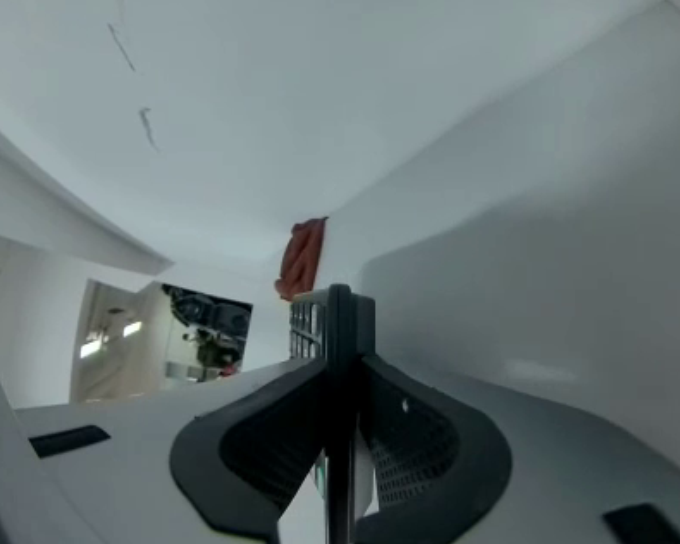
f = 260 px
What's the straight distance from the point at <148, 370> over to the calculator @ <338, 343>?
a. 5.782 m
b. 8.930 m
a
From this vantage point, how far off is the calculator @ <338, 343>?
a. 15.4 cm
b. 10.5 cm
b
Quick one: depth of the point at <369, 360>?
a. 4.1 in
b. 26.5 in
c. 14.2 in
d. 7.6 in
a
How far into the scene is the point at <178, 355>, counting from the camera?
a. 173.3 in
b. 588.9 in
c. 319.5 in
a
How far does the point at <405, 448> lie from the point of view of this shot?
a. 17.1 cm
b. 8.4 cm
b
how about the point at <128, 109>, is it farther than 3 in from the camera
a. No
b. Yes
b
